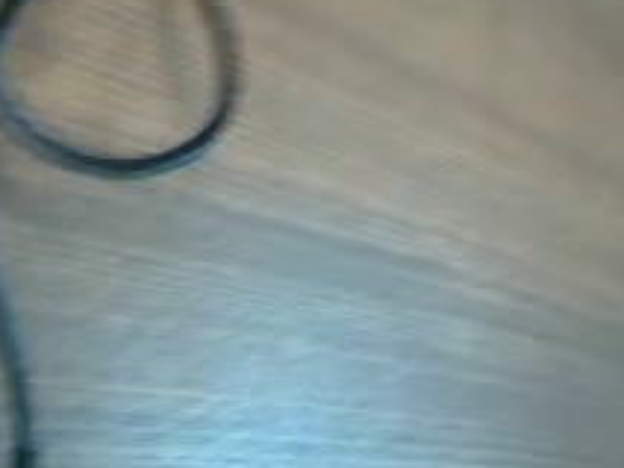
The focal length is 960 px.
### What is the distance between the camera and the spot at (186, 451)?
21.5 centimetres

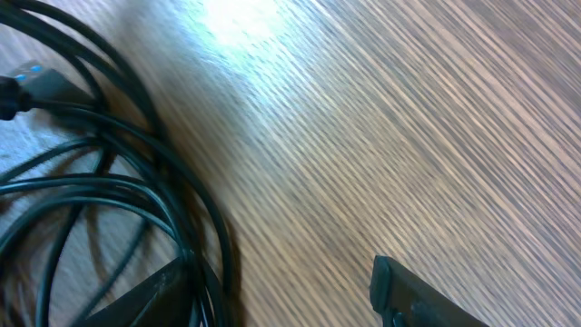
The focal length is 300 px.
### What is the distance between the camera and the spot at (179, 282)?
8.1 centimetres

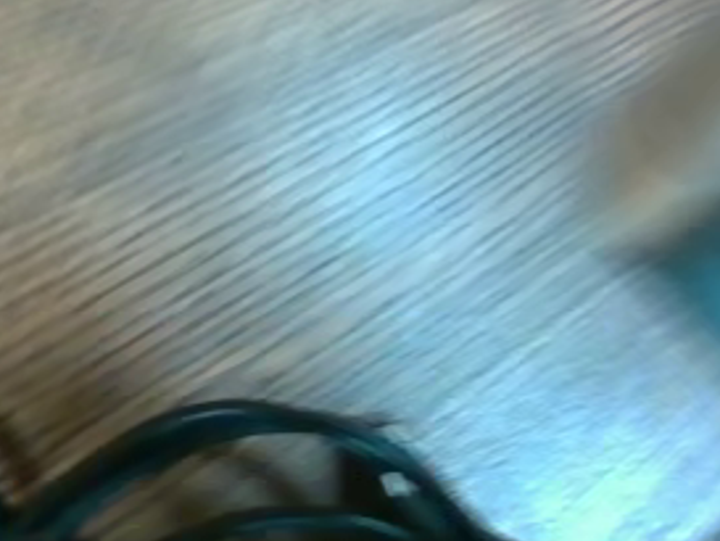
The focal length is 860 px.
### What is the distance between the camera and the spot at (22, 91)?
13.4 centimetres

